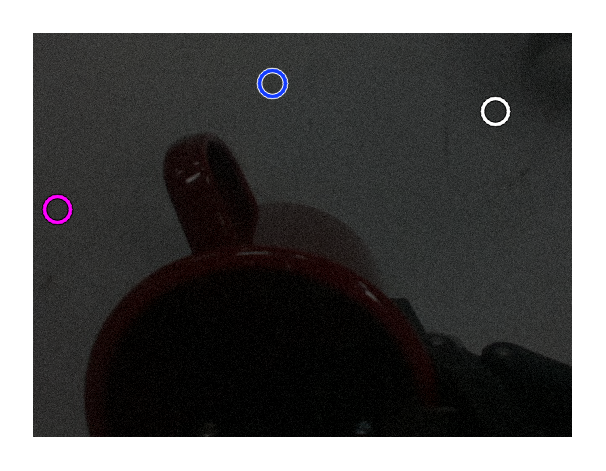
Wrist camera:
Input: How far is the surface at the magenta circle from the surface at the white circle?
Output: Approx. 0.231 meters
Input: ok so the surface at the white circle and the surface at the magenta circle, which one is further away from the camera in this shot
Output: The surface at the magenta circle
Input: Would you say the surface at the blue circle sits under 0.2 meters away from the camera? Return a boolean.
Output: False
